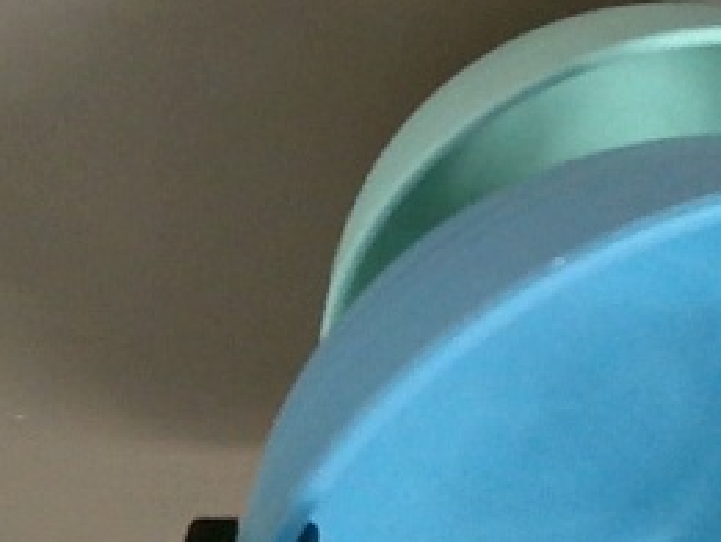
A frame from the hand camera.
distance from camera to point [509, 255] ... 12.4 cm
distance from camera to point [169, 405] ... 28.4 cm
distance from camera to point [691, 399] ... 19.3 cm
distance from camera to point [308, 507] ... 12.3 cm
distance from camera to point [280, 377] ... 28.1 cm
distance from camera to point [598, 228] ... 12.0 cm
